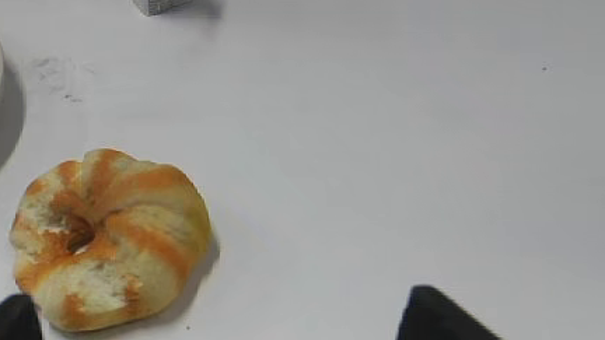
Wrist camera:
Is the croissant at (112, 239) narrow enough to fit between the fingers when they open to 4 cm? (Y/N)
N
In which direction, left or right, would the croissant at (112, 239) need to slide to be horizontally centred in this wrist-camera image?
Right
